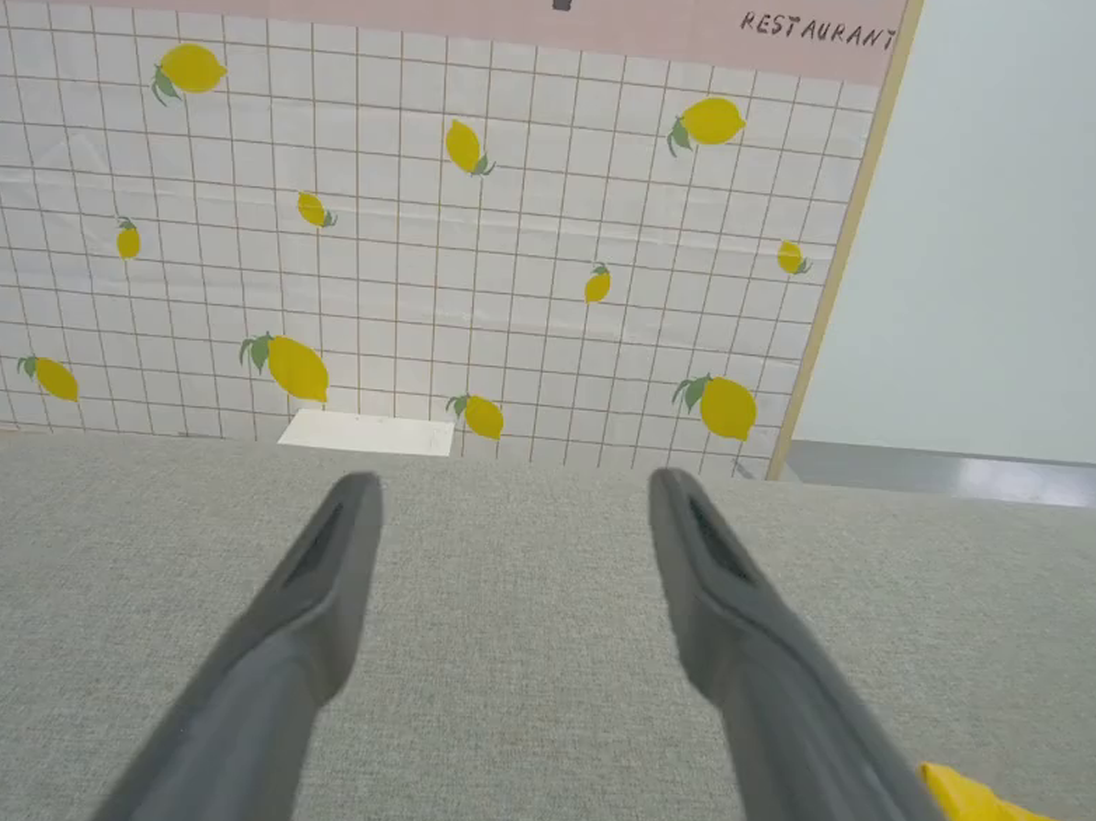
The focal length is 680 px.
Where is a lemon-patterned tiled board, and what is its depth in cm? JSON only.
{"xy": [217, 222], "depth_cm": 84.0}
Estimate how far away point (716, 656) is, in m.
0.079
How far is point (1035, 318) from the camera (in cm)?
105.4
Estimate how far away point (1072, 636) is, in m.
0.308
